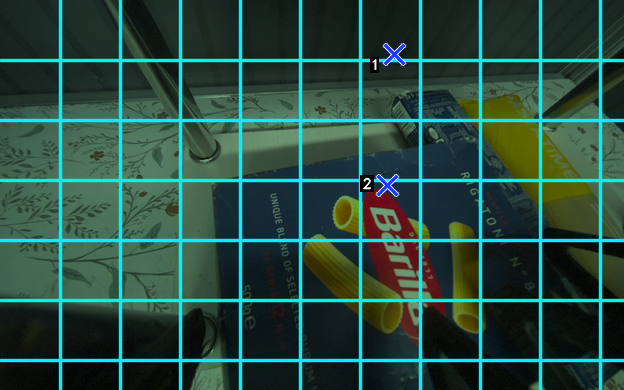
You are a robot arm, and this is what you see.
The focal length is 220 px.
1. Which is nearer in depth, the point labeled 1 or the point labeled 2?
Between the point labeled 1 and the point labeled 2, the one closer to the camera is the point labeled 2.
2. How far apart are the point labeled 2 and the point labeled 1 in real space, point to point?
The point labeled 2 and the point labeled 1 are 36.5cm apart.
